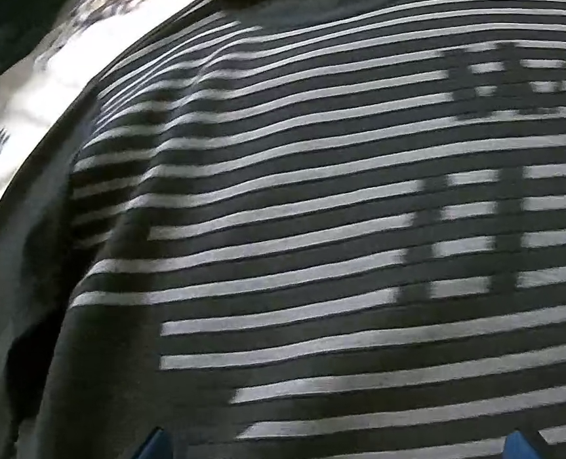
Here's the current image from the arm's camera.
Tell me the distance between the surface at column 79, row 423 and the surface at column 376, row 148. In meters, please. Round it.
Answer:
~0.22 m
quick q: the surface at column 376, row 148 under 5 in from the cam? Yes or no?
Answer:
no
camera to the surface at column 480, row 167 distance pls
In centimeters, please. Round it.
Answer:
~17 cm
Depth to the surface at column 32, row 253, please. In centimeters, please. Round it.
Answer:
~23 cm
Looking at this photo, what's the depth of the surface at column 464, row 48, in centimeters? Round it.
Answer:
~21 cm
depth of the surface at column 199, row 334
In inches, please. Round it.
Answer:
~8 in
